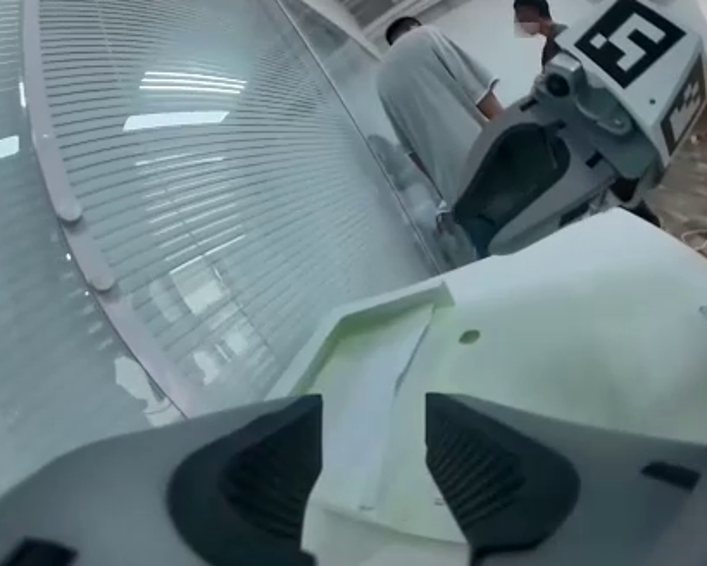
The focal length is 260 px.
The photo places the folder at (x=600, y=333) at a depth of 0.20 m.
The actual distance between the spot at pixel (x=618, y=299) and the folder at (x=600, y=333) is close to 0.06 m.
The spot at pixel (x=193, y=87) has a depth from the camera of 0.44 m.
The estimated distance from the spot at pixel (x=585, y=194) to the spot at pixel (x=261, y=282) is 0.49 m.
